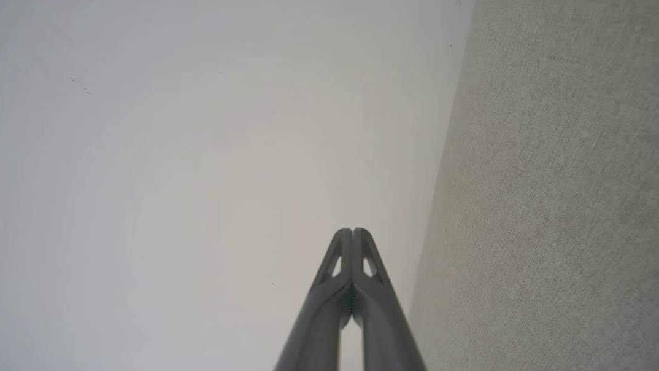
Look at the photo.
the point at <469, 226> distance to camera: 27.4 cm
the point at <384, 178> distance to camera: 61.5 cm
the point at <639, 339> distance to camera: 11.3 cm
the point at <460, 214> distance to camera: 30.1 cm
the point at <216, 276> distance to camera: 66.5 cm
